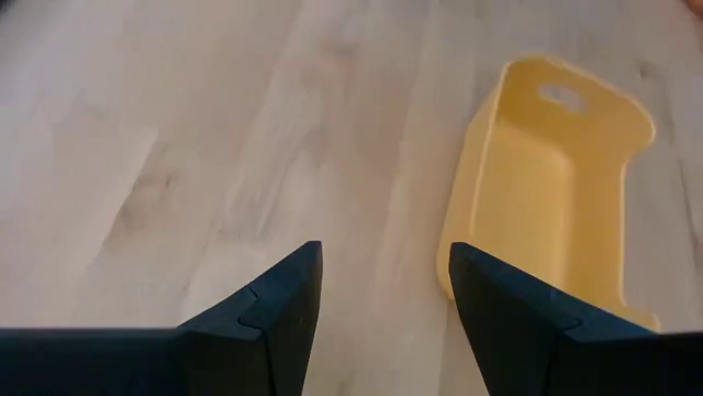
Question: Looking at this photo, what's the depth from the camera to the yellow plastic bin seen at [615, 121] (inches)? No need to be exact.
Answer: 9

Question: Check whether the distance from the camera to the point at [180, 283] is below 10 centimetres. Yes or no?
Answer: No.

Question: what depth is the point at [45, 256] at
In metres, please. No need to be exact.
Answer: 0.17

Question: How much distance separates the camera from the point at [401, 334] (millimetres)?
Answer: 195

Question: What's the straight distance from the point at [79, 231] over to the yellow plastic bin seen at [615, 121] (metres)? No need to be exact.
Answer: 0.31

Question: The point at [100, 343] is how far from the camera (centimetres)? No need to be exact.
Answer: 3

